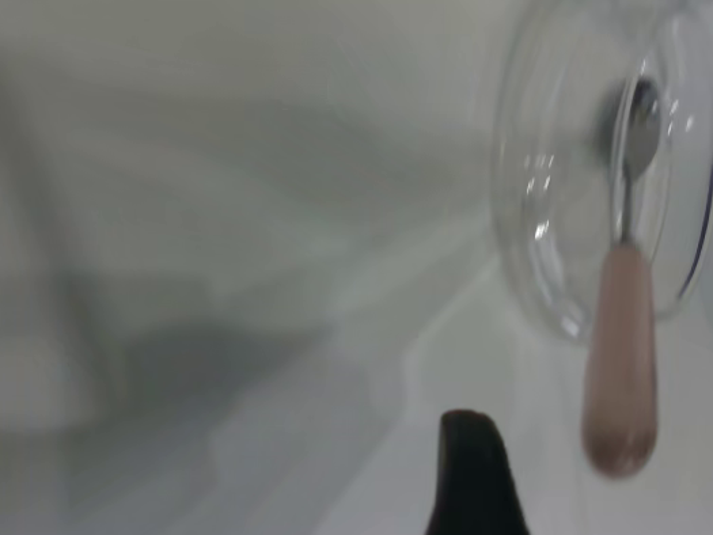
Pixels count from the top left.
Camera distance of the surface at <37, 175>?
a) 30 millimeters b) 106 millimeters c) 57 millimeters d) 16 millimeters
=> b) 106 millimeters
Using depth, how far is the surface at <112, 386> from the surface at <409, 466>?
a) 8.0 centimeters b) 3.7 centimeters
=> a) 8.0 centimeters
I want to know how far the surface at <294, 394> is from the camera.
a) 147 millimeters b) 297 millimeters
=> a) 147 millimeters
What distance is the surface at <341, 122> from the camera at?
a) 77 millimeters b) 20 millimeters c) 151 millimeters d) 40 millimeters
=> c) 151 millimeters
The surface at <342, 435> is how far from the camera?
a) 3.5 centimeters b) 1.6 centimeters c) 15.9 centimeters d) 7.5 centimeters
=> c) 15.9 centimeters
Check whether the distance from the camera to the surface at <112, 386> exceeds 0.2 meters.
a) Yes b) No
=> b) No
